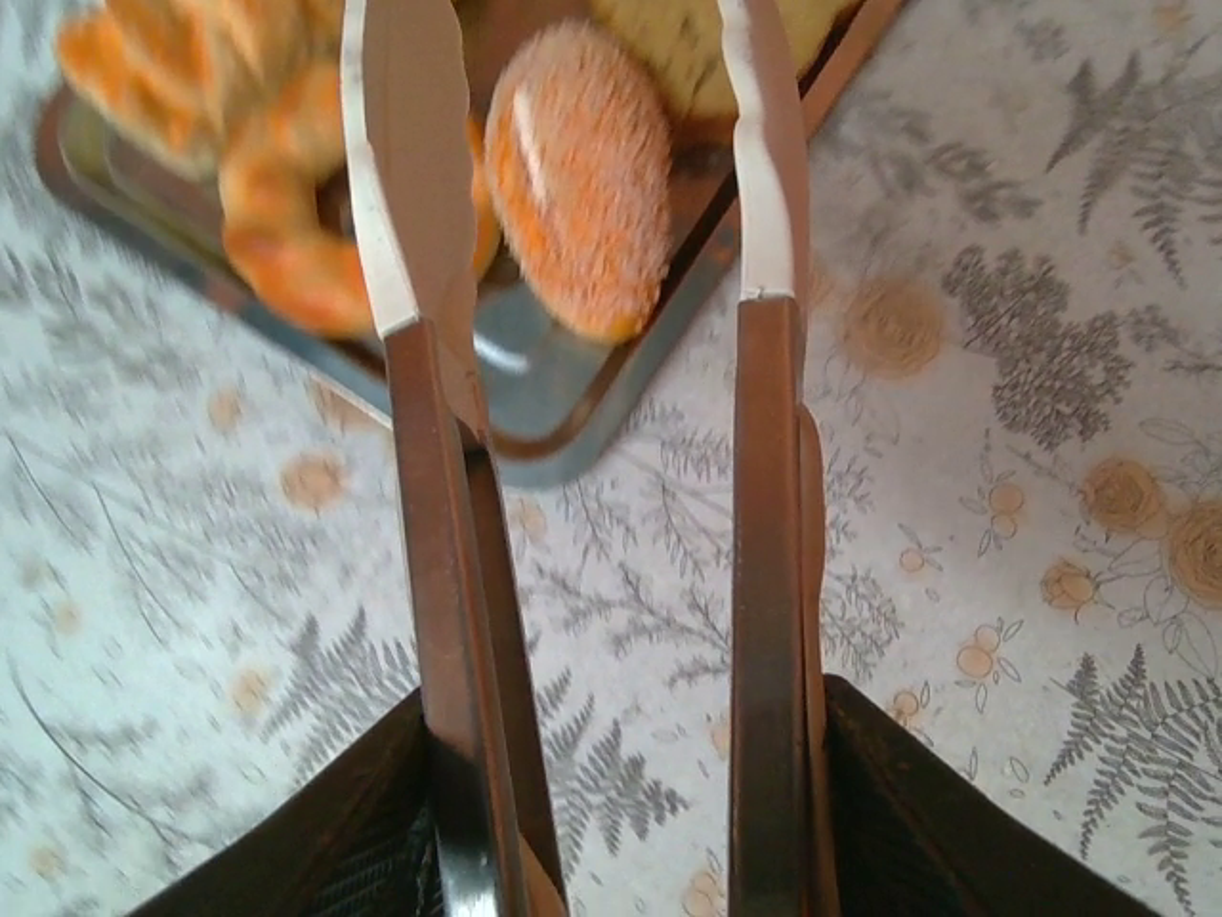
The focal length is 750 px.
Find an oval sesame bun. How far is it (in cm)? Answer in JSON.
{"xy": [575, 134], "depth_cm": 23.8}
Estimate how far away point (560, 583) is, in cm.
27.6
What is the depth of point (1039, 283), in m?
0.282
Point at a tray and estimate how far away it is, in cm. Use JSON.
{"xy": [562, 392], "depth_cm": 28.2}
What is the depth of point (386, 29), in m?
0.109
